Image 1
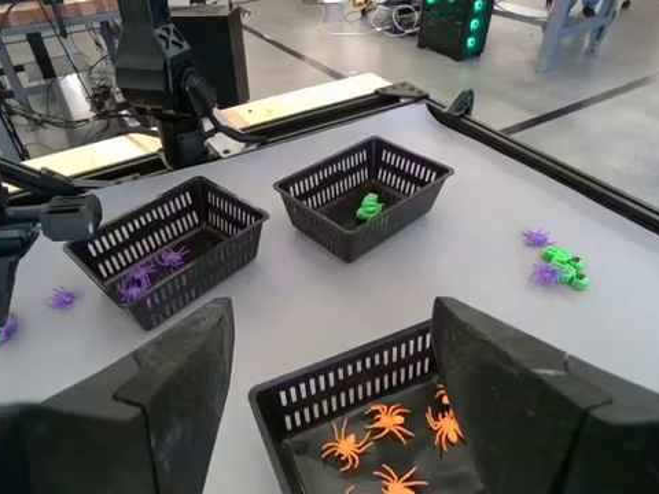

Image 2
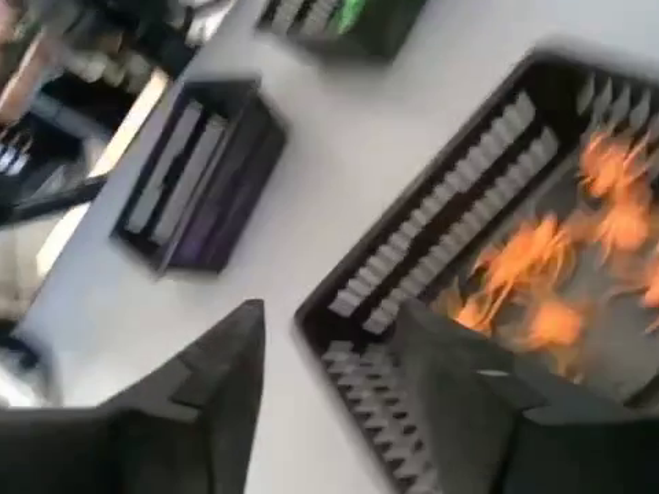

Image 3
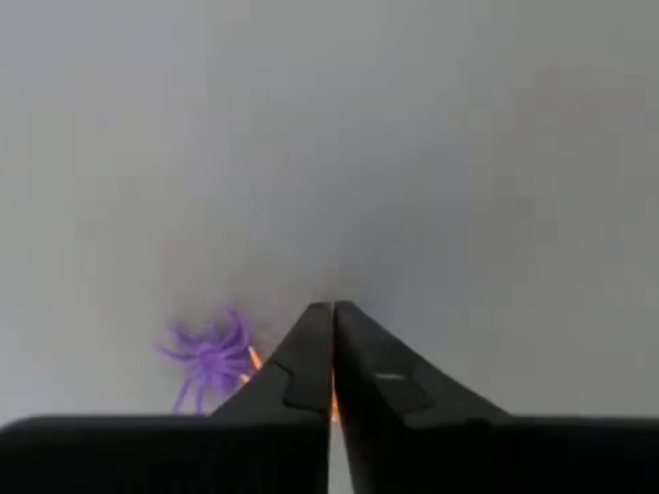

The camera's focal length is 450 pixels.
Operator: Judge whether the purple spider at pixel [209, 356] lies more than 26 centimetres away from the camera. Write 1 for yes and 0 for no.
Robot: 0
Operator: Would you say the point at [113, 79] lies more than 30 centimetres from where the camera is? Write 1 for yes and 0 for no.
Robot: 0
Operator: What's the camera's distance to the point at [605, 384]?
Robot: 11.4 centimetres
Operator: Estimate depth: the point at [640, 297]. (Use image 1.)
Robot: 41.1 centimetres
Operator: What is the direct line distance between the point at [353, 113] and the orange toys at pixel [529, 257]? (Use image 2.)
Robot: 16.7 centimetres
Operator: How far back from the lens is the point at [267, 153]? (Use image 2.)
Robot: 31.3 centimetres
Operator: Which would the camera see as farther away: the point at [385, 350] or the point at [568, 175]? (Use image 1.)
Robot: the point at [568, 175]
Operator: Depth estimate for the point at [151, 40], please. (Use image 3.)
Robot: 10.3 centimetres
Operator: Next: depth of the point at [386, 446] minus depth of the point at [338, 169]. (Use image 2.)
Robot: -13.8 centimetres
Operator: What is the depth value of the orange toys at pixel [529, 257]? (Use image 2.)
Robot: 19.6 centimetres
